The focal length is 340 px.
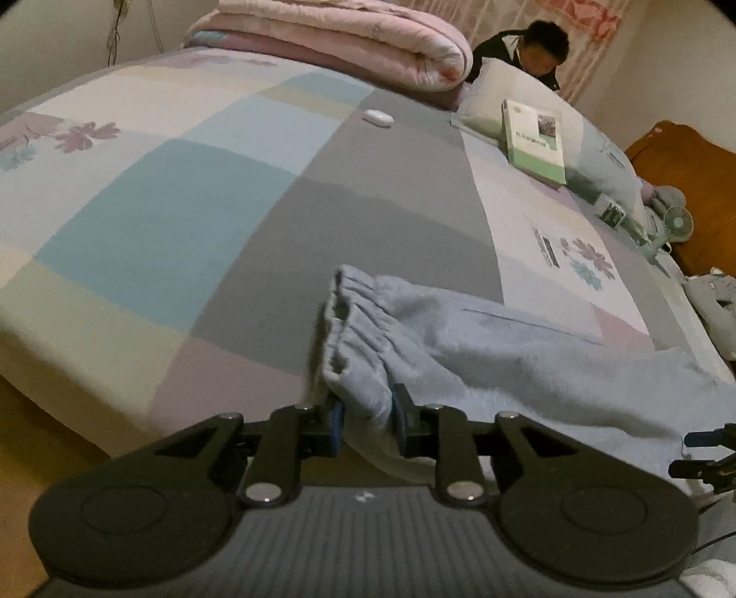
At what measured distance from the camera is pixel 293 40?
31.13 inches

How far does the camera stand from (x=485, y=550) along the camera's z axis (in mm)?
43

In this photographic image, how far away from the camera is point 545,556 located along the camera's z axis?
0.125 feet

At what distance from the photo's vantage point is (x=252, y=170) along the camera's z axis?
1.104ft

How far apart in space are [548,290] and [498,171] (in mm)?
372

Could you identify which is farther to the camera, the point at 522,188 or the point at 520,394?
the point at 522,188

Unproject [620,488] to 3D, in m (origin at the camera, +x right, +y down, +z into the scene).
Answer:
(0.053, 0.037, 0.049)

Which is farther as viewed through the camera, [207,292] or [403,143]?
[403,143]

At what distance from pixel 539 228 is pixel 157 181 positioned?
1.792 feet

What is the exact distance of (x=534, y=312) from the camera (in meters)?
0.329

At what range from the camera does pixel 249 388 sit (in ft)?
0.620

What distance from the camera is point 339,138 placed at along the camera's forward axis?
1.511 ft

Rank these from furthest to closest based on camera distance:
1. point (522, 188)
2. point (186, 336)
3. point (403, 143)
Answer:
point (522, 188) > point (403, 143) > point (186, 336)

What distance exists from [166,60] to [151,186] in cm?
70.0

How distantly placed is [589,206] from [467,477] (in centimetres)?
99.5

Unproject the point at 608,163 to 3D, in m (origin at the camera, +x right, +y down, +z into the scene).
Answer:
(0.725, -0.438, 0.759)

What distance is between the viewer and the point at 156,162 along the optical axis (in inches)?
11.79

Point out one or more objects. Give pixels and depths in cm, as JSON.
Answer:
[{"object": "gathered waistband", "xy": [349, 318], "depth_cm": 19.4}]
